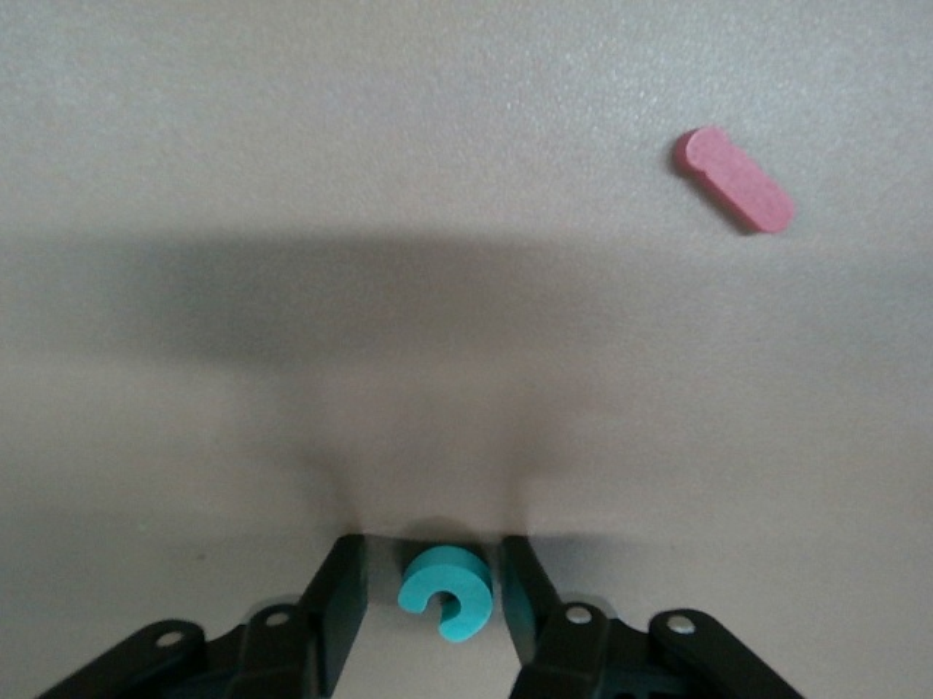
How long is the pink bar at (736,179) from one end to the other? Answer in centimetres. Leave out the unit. 3.1
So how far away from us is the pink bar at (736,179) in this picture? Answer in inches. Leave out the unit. 4.7
